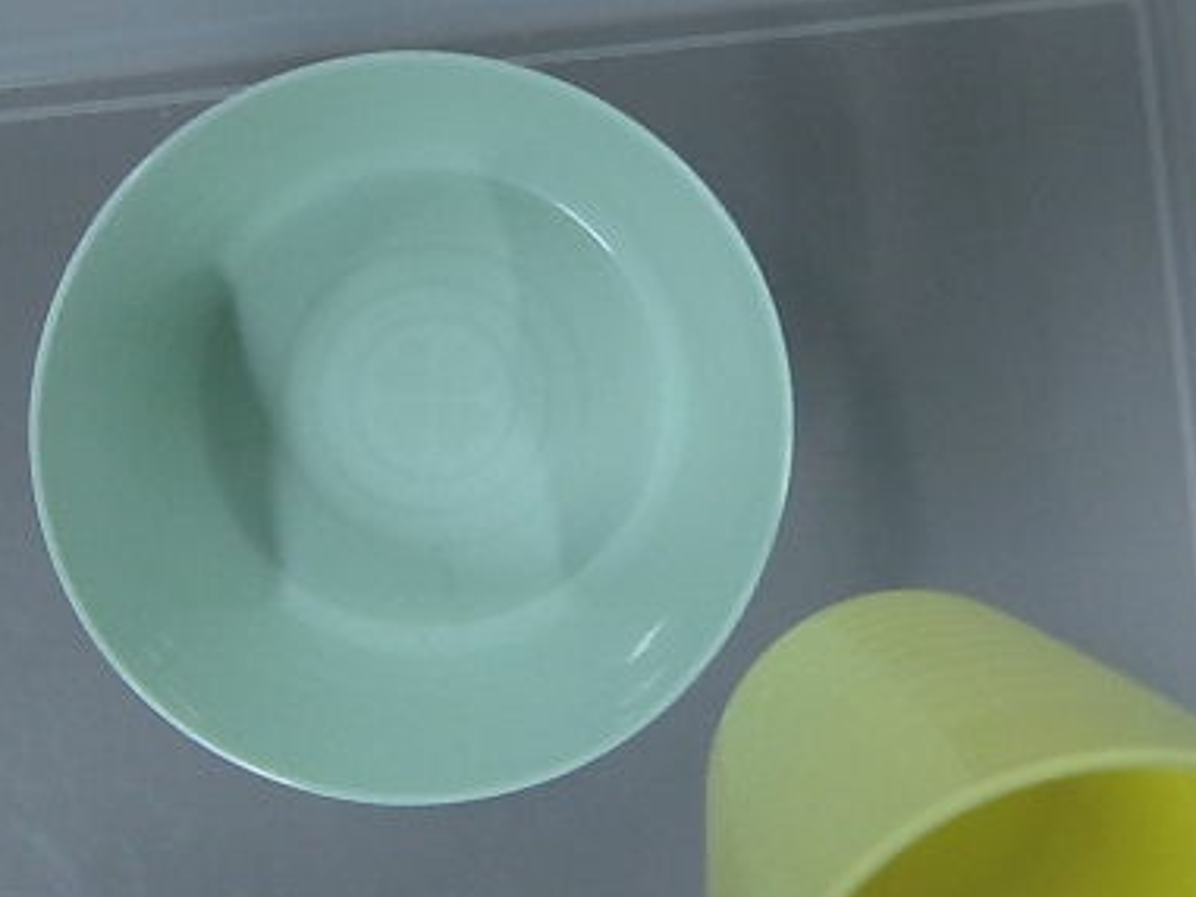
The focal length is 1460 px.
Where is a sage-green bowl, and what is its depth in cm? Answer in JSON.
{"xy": [412, 390], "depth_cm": 27.0}
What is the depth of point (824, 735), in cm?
18.0
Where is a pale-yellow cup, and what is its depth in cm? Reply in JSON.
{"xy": [899, 838], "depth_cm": 15.4}
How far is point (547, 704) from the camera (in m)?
0.25
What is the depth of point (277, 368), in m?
0.27
